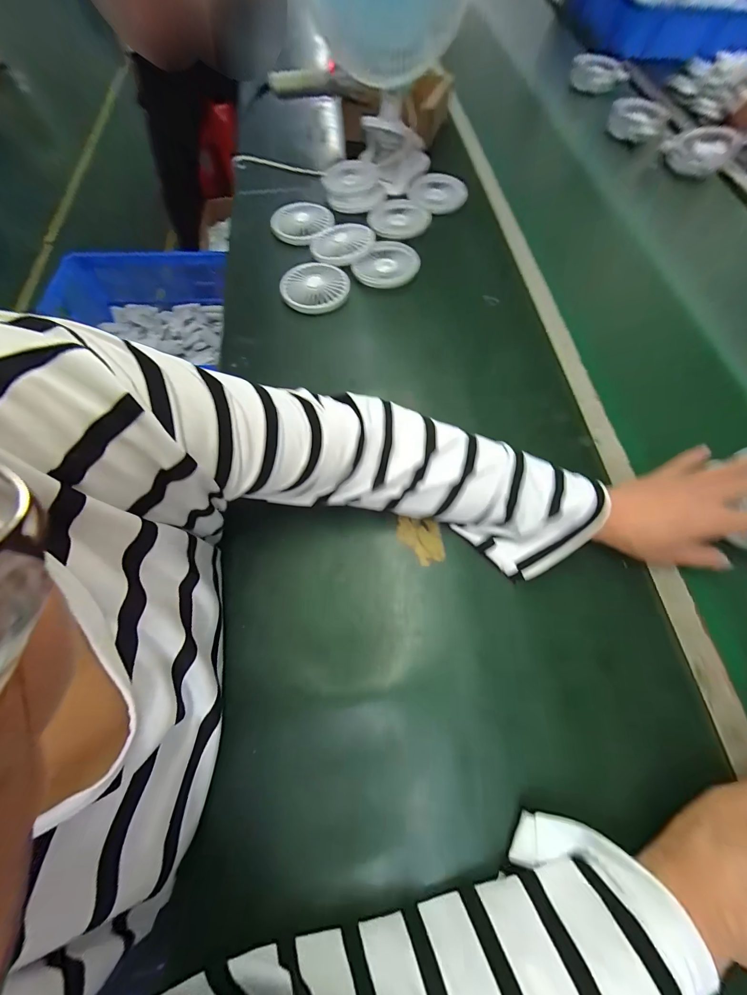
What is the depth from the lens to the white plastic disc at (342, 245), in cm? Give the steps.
Opposite edges: (310, 245), (374, 245)
Real span across the line of sight ≈ 9.0 cm
Apparent span = 374 − 310 = 64 px
Focal length ≈ 340 px
Distance from the camera = focal length × real span ÷ apparent span = 340 × 9.0 ÷ 64 = 47.8 cm
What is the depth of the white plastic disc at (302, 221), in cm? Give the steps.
Opposite edges: (269, 223), (334, 223)
Real span across the line of sight ≈ 9.5 cm
Apparent span = 334 − 269 = 65 px
Distance from the camera = focal length × real span ÷ apparent span = 340 × 9.5 ÷ 65 = 49.7 cm
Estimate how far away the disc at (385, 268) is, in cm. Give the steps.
Opposite edges: (350, 265), (420, 265)
Real span across the line of sight ≈ 9.6 cm
Apparent span = 420 − 350 = 70 px
Distance from the camera = focal length × real span ÷ apparent span = 340 × 9.6 ÷ 70 = 46.6 cm
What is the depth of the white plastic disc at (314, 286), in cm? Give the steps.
Opposite edges: (278, 289), (350, 289)
Real span across the line of sight ≈ 9.5 cm
Apparent span = 350 − 278 = 72 px
Distance from the camera = focal length × real span ÷ apparent span = 340 × 9.5 ÷ 72 = 44.9 cm
